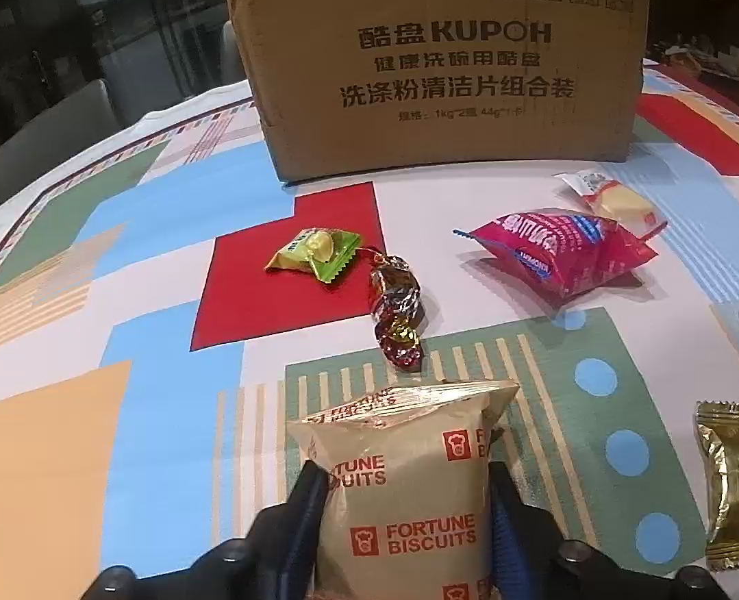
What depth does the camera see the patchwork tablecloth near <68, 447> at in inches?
6.1 inches
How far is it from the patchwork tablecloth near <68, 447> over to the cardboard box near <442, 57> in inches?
10.8 inches
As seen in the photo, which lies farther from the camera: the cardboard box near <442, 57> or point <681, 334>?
the cardboard box near <442, 57>
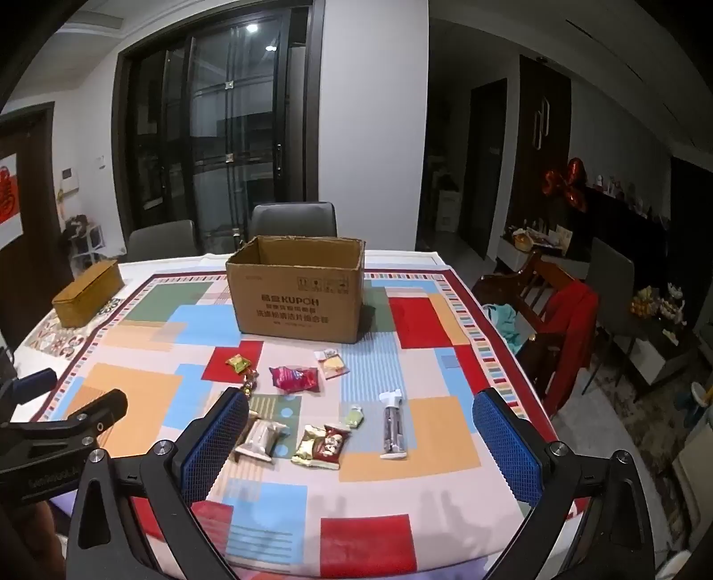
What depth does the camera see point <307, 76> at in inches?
43.3 inches
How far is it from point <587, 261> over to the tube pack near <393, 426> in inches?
116.4 inches
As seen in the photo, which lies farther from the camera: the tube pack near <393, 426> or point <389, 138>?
point <389, 138>
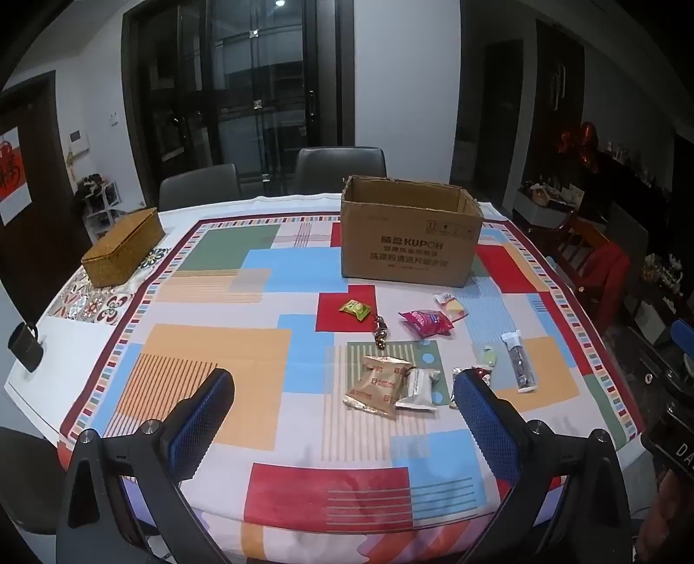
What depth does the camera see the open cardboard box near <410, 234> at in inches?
16.1 inches
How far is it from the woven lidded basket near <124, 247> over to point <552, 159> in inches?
125.0 inches
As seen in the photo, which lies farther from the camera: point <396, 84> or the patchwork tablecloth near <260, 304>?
point <396, 84>
